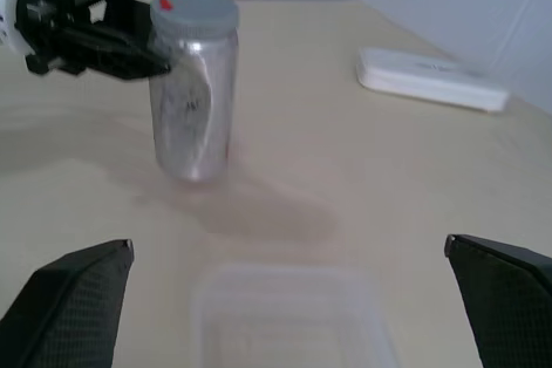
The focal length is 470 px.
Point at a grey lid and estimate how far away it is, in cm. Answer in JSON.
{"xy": [183, 12], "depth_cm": 28.9}
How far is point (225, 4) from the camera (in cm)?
31.0
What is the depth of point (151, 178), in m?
0.412
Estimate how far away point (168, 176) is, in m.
0.417
